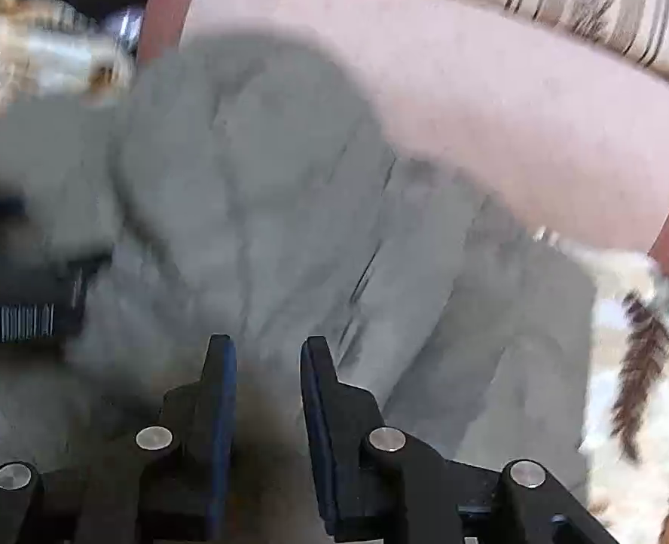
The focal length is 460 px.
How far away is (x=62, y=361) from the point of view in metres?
0.21

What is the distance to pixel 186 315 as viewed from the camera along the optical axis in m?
0.19

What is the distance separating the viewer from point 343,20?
0.46m

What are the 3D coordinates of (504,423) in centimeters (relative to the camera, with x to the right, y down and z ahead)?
(9.2, 8.1, 22.8)

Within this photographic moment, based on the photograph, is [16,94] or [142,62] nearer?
[16,94]

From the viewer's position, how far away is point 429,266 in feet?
0.80

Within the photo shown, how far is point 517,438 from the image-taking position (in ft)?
0.74

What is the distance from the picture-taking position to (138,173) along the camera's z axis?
0.21 meters

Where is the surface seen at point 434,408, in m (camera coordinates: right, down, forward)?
(0.047, 0.063, 0.204)

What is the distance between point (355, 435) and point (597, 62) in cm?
55.3

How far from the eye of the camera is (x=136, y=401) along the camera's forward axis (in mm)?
188

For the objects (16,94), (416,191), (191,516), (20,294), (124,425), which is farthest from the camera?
(16,94)

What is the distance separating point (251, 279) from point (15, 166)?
0.19 metres

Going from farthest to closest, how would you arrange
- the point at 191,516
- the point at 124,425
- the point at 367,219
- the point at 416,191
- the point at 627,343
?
the point at 627,343 → the point at 416,191 → the point at 367,219 → the point at 124,425 → the point at 191,516

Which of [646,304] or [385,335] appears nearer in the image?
[385,335]

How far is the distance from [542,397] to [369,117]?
0.661 feet

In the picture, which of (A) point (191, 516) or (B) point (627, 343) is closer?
(A) point (191, 516)

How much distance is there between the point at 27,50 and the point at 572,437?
28.20 inches

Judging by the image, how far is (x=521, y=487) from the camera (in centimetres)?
6.8

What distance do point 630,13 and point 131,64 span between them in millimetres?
673

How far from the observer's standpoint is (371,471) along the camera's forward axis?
0.08m

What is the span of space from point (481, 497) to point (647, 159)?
0.52 metres

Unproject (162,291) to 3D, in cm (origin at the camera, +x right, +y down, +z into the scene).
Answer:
(-7.5, 0.9, 19.4)
